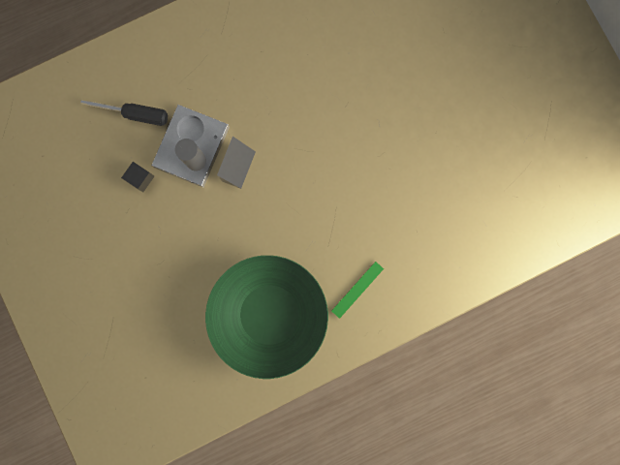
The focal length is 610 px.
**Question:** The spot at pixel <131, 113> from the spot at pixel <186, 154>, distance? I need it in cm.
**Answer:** 13

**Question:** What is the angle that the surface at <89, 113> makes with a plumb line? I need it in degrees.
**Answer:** 90

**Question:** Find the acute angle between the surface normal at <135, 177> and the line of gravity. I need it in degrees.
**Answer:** 0

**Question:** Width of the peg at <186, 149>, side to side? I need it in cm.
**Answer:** 3

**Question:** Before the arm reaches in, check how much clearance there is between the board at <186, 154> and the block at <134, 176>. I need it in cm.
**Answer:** 1

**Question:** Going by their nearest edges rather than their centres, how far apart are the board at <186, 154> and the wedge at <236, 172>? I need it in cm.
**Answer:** 2

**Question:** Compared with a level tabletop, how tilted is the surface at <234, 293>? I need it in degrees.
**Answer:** 47

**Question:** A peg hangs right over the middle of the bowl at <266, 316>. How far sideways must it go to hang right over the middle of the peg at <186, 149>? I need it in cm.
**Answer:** 24

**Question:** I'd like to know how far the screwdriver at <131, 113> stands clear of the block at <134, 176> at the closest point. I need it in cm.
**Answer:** 6

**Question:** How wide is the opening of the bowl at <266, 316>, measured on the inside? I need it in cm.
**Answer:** 16

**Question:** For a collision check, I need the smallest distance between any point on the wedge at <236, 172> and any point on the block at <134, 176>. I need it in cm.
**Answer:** 10

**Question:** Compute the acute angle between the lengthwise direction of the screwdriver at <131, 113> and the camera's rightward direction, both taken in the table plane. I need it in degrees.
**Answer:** 11

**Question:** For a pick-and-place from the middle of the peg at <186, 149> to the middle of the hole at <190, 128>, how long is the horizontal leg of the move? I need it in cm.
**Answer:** 5

